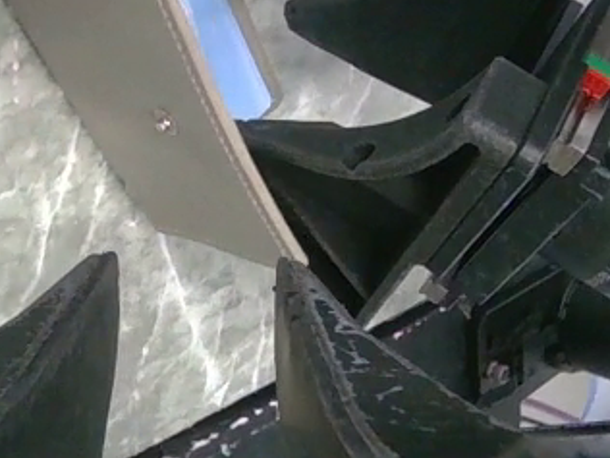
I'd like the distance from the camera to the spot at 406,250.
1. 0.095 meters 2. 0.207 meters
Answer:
2
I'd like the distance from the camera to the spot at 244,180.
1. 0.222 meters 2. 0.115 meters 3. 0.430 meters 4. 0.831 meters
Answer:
1
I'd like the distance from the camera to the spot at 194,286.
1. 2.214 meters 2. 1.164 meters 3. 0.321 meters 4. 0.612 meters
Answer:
3
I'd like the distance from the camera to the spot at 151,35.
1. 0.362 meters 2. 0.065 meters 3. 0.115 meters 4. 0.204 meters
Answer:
4
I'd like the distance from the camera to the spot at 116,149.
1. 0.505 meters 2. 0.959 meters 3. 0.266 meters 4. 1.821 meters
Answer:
3
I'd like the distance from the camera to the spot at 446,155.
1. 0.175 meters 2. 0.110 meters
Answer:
1
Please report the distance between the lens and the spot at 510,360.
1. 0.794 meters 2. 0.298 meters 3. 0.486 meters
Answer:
3
